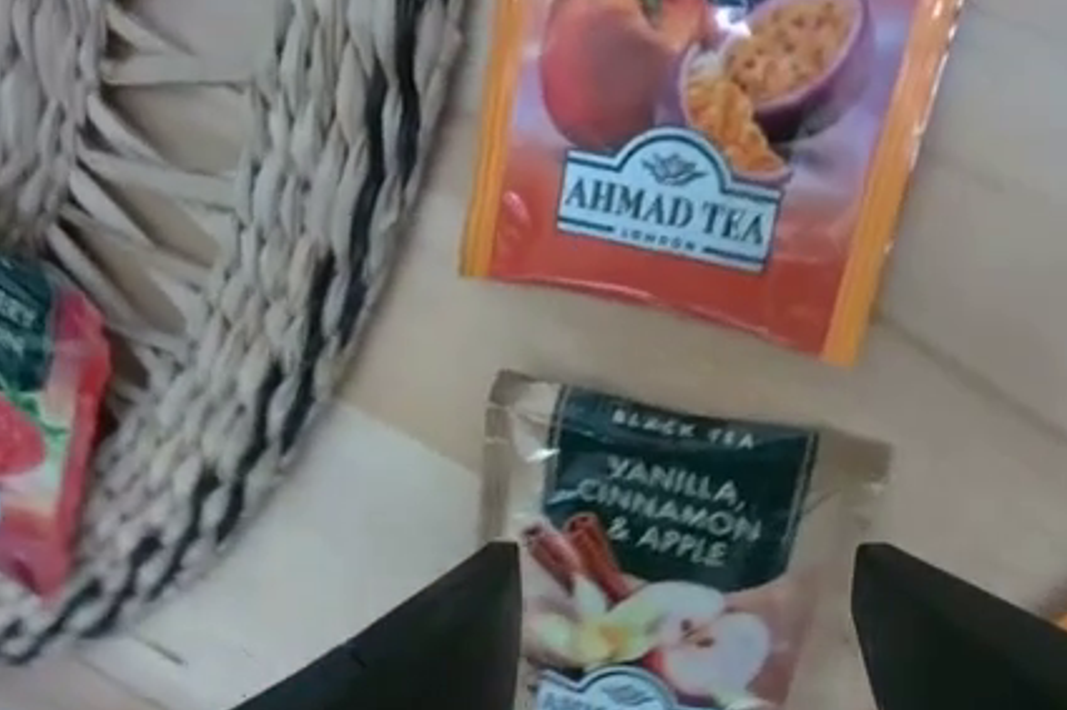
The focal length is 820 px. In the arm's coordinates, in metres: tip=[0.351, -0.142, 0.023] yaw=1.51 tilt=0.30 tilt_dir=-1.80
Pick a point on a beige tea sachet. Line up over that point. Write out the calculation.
Beige tea sachet: pixel (669, 590)
Going straight down, the gripper lands at: (727, 493)
Error right in the picture ≈ -0.009 m
Error up in the picture ≈ -0.019 m
Picture right, in the arm's axes = (cos(yaw), sin(yaw)) = (cos(1.51), sin(1.51)) = (0.061, 0.998)
Picture up, in the arm's axes = (-sin(yaw), cos(yaw)) = (-0.998, 0.061)
Move = error right × picture right + error up × picture up = -0.009 × (0.061, 0.998) + (-0.019) × (-0.998, 0.061) = (0.018, -0.010) m
Goal = tip + move = (0.351, -0.142) + (0.018, -0.010) = (0.369, -0.152) m
Distance to move = √(0.018² + (-0.010)²) = 0.021 m
Already lined up (within 0.02 m)? 0.021 ≥ 0.02, so no
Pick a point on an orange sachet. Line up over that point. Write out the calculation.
Orange sachet: pixel (711, 126)
Going straight down, the gripper lands at: (727, 493)
Error right in the picture ≈ -0.004 m
Error up in the picture ≈ 0.057 m
Picture right, in the arm's axes = (cos(yaw), sin(yaw)) = (cos(1.51), sin(1.51)) = (0.061, 0.998)
Picture up, in the arm's axes = (-sin(yaw), cos(yaw)) = (-0.998, 0.061)
Move = error right × picture right + error up × picture up = -0.004 × (0.061, 0.998) + 0.057 × (-0.998, 0.061) = (-0.057, -0.001) m
Goal = tip + move = (0.351, -0.142) + (-0.057, -0.001) = (0.294, -0.143) m
Distance to move = √((-0.057)² + (-0.001)²) = 0.057 m
Already lined up (within 0.02 m)? 0.057 ≥ 0.02, so no
